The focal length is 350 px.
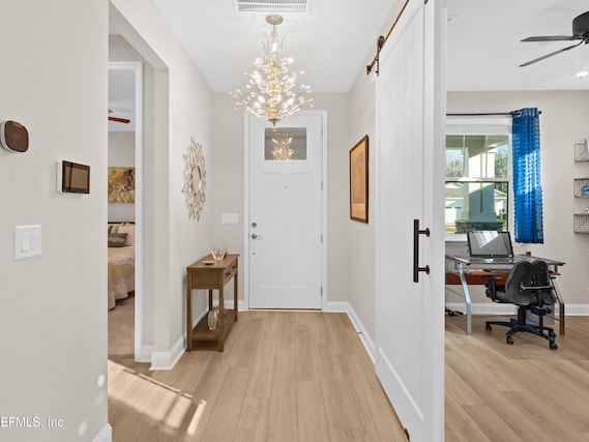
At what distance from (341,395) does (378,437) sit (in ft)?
1.53

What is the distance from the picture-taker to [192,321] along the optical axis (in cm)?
331

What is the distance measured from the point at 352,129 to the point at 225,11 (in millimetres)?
2034

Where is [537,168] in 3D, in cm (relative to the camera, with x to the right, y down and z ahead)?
(297, -65, 445)

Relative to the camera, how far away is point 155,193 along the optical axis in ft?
9.31

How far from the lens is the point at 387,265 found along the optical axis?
2.45 meters

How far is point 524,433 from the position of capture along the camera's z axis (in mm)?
2080

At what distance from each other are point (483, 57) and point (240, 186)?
9.80 feet

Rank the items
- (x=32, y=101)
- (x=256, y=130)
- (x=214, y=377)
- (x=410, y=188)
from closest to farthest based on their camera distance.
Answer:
(x=32, y=101) → (x=410, y=188) → (x=214, y=377) → (x=256, y=130)

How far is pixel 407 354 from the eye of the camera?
2.02 m

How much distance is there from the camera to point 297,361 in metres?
2.96

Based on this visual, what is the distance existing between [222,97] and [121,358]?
3147mm

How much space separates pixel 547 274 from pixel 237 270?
321 centimetres

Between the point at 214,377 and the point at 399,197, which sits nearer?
the point at 399,197

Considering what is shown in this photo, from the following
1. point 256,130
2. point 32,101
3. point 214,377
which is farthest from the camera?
point 256,130

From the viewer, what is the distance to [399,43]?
7.24 ft

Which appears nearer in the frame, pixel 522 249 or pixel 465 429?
pixel 465 429

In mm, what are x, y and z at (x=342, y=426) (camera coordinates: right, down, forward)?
(274, 1192, 2062)

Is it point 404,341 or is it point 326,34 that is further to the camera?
point 326,34

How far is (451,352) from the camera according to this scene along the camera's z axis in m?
3.34

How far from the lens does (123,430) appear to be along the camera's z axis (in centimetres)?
199

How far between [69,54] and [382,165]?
6.49 ft

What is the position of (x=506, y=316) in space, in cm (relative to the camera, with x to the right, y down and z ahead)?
(263, 119, 451)
